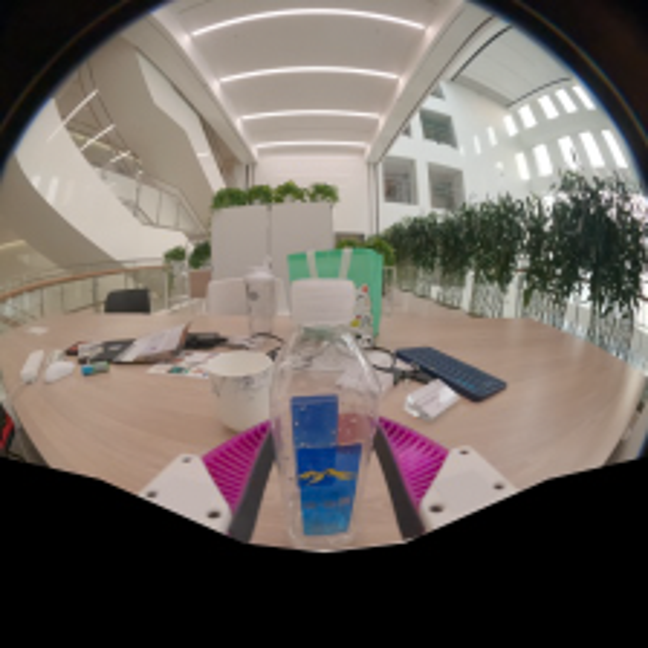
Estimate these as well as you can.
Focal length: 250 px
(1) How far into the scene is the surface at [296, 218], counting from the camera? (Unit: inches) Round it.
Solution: 113 in
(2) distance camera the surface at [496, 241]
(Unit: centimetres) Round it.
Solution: 217 cm
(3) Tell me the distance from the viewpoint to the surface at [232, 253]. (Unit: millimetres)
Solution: 2944 mm
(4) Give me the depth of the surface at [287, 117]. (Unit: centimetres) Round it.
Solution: 486 cm
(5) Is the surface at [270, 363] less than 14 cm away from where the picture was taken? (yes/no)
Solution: no
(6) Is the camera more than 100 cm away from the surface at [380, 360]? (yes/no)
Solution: no
